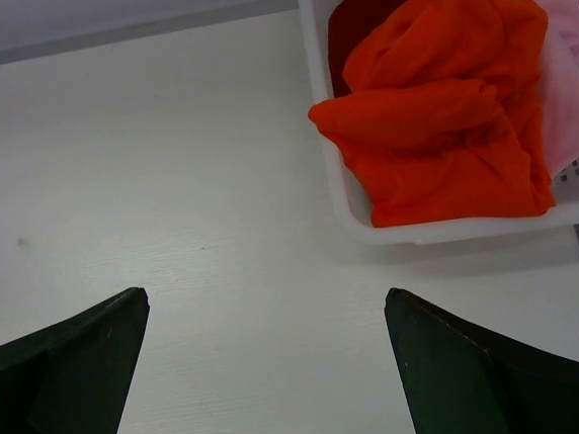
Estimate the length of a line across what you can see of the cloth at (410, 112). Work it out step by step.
True span ≈ 17.6 cm
Edges: (310, 116), (539, 107)
Span in the image = √((539 - 310)² + (116 - 107)²) = 229 px
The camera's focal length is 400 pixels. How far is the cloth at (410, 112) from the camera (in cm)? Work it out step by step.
Depth = focal length × true span / span in the image = 400 × 17.6 / 229 = 30.7 cm
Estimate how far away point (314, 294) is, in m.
0.430
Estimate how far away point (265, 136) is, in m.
0.475
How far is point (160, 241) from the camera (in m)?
0.462
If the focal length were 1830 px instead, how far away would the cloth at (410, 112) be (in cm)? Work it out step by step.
Depth = focal length × true span / span in the image = 1830 × 17.6 / 229 = 140.6 cm
